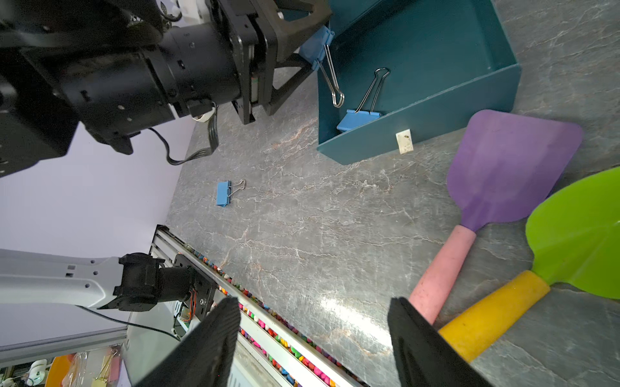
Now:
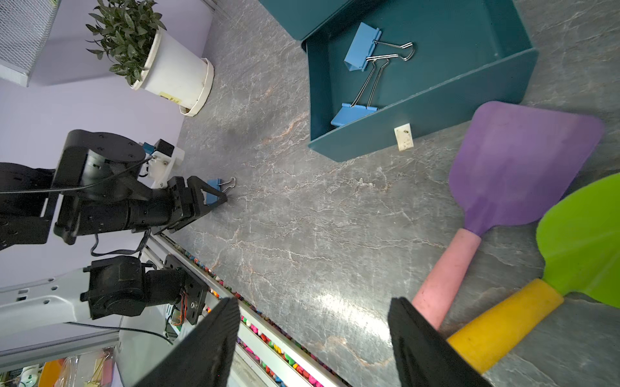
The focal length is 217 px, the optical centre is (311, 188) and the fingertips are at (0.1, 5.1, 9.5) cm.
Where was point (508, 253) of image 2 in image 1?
[501, 247]
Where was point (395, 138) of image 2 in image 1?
[396, 142]
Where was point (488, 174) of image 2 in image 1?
[483, 176]
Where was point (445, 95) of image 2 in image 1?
[442, 103]
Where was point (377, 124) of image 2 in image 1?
[380, 129]
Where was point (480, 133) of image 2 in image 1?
[475, 138]
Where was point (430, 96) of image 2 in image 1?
[429, 104]
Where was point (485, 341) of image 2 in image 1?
[478, 325]
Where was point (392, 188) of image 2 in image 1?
[394, 189]
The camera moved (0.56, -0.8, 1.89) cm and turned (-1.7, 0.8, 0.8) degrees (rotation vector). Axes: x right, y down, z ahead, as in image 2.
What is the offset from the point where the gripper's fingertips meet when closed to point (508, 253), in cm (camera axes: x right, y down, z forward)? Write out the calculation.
Same point in image 1: (501, 247)
Lens distortion: small
With the camera's turn undone = (501, 247) rotated by (1.7, -0.8, -0.8) degrees = (495, 237)
Parallax in y = 237 - 253 = -16 px
Pixels from centre = 237 - 188 = 49 px
Depth = (focal length * move down - pixels from centre * move ahead) / parallax = (217 * (-0.8) - 49 * 1.89) / (-16) = (-173.6 - 92.61) / (-16) = -266.21 / (-16) = 16.6 cm
Right of the camera ≈ 15.1 cm
Down from the camera ≈ 4.7 cm
From the fingertips = (right, down, depth) - fingertips = (15.1, 4.7, 16.6) - (0.1, 5.1, 9.5) = (15.0, -0.4, 7.1) cm
Would closing now pinch that exact spot? no
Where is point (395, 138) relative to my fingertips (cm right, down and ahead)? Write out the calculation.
Same point in image 1: (396, 142)
Lens distortion: small
With the camera's turn undone = (396, 142) rotated by (1.7, -0.8, -0.8) degrees = (392, 134)
Parallax in y = 134 - 138 = -4 px, too small to triangulate
Depth by eye ≈ 23.1 cm
Right of the camera ≈ 8.9 cm
Down from the camera ≈ -5.0 cm
From the fingertips = (right, down, depth) - fingertips = (8.9, -5.0, 23.1) - (0.1, 5.1, 9.5) = (8.8, -10.1, 13.6) cm
Would closing now pinch that exact spot? no
